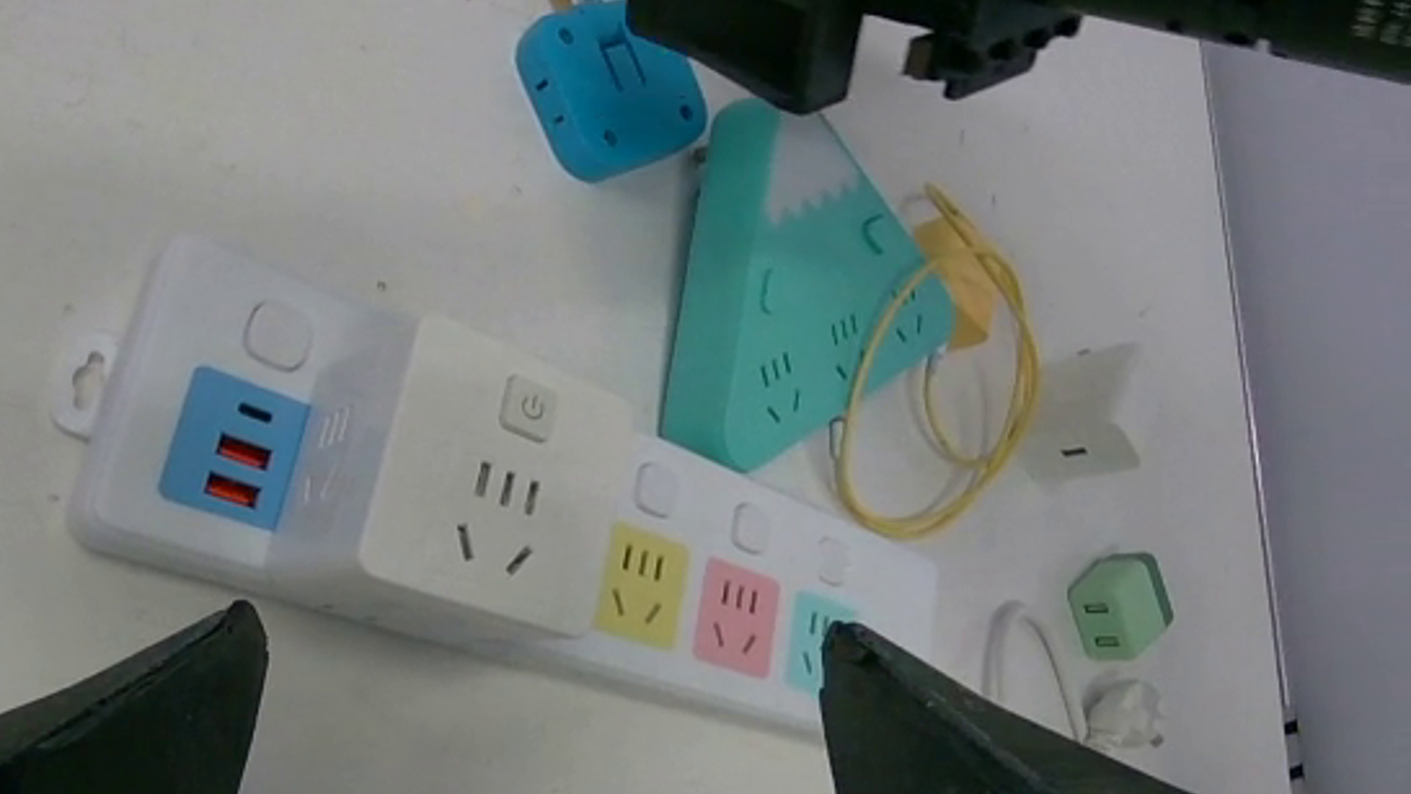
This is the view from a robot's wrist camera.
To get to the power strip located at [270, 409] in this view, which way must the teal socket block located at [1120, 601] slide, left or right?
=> left
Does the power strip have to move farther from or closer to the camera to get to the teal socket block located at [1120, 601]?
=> farther
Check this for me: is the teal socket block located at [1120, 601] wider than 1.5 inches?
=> Yes.
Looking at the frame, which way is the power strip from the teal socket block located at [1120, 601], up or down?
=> up
